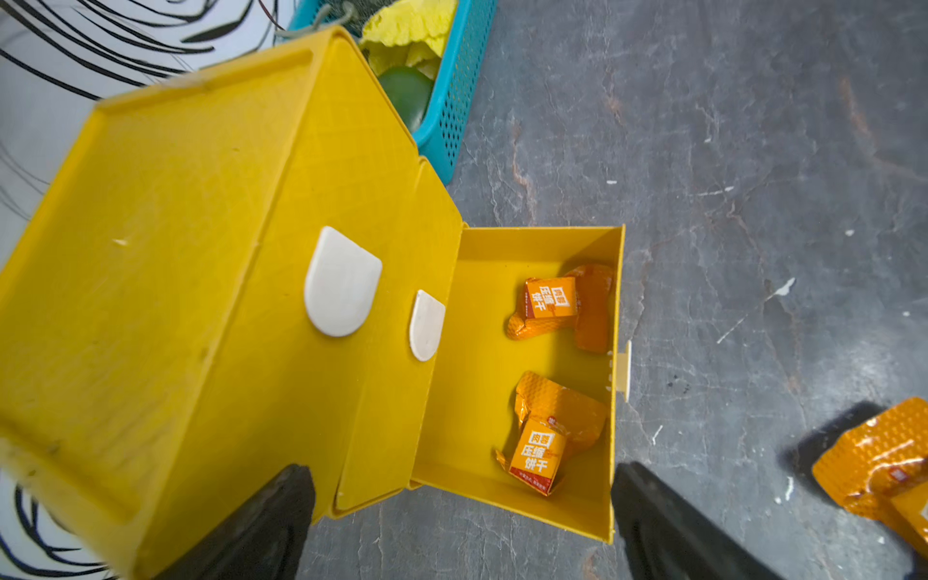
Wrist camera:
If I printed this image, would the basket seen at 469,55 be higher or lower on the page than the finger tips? higher
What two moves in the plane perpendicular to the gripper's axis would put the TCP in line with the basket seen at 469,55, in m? 0.010 m to the right and 0.145 m up
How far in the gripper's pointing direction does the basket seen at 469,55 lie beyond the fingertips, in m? about 0.362 m
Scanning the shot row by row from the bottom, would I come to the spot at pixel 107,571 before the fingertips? yes
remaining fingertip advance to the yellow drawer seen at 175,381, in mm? about 19 mm
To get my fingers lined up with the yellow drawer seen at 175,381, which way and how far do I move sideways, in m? 0.092 m to the left
